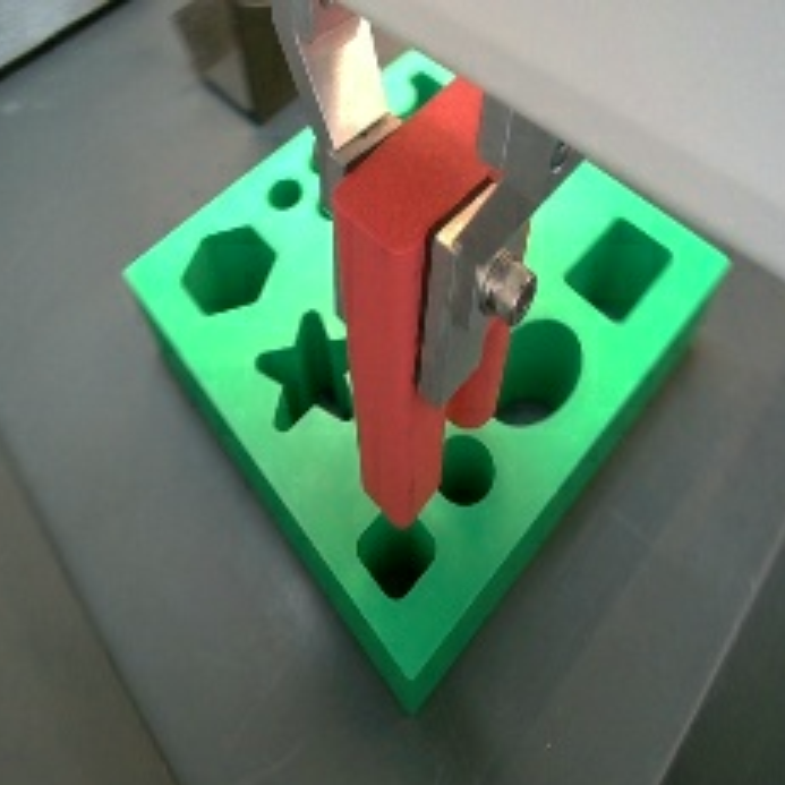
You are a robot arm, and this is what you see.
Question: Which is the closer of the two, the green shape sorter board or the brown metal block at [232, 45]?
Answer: the green shape sorter board

